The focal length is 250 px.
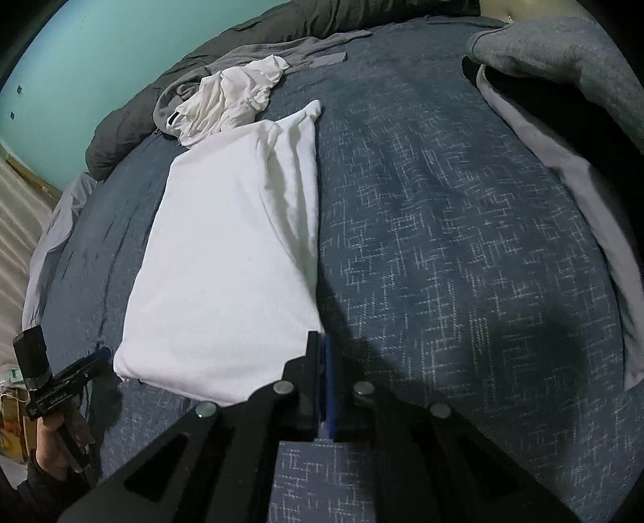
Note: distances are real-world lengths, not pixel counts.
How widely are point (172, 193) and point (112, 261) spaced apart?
209mm

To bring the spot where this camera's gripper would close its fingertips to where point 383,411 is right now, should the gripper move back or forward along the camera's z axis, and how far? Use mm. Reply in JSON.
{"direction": "back", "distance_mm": 62}

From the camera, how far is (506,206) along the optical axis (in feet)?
0.426

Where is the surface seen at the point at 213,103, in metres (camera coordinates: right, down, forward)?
(-0.208, -0.334, 0.354)

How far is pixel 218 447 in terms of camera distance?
57 millimetres

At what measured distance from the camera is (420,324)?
0.422ft

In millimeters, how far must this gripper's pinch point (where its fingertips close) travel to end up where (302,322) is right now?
20

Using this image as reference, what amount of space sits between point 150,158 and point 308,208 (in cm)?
66.4

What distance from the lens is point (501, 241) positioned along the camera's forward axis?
0.124 metres

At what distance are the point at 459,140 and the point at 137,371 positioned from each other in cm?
36.8

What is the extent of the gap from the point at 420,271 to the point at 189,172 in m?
0.324

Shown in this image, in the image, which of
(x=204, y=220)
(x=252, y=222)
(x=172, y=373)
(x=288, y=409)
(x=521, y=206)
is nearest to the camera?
(x=288, y=409)

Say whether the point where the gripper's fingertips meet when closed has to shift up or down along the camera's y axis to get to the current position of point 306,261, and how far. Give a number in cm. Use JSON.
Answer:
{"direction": "up", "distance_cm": 4.8}

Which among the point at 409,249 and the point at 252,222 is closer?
the point at 409,249

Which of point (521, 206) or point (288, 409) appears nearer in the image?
point (288, 409)

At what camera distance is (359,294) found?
0.500 ft

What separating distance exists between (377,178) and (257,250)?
0.112m

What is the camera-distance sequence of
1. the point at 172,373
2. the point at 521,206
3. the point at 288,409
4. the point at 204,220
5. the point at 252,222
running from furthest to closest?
1. the point at 204,220
2. the point at 252,222
3. the point at 172,373
4. the point at 521,206
5. the point at 288,409

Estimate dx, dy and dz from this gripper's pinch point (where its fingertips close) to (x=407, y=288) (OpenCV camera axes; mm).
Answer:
(49, -31, 12)

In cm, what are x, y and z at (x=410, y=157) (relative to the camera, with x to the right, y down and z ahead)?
(7.4, -10.2, 18.4)

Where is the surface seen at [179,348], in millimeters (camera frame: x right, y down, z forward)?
(-108, 53, 161)

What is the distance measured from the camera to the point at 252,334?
14.8cm

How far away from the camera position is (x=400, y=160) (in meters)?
0.187

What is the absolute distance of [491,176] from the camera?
14.4 cm

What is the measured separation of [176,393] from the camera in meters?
0.171

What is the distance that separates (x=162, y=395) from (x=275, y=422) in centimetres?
19.5

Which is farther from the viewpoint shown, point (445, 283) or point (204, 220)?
point (204, 220)
